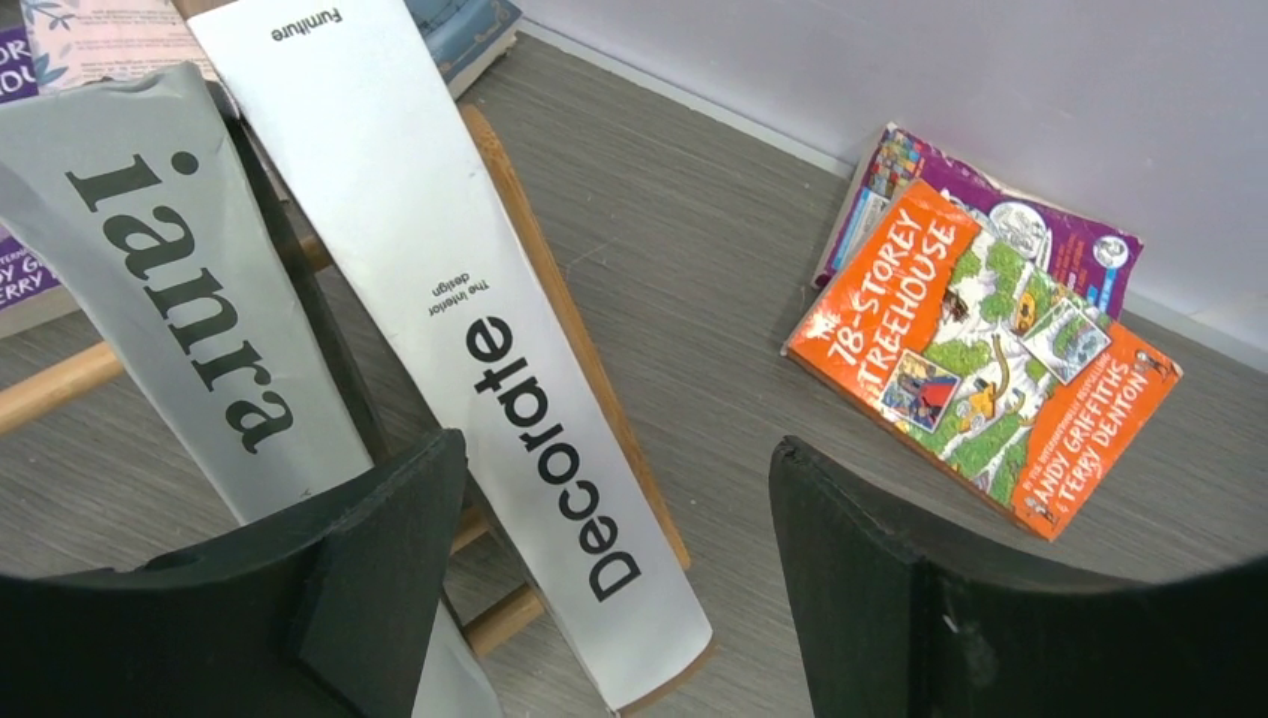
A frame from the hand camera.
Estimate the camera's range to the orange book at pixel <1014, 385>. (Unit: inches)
Roughly 15.3in from the viewpoint.
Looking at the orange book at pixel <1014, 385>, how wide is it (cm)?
Looks like 13.2cm.
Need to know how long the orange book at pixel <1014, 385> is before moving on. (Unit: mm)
I'd put the orange book at pixel <1014, 385> at 195mm.
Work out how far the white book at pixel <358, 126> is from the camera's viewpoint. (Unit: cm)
Its depth is about 14.3cm.
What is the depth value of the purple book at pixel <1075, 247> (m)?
Close to 0.445m.
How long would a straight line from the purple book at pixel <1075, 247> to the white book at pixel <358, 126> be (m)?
Best guess: 0.480m.
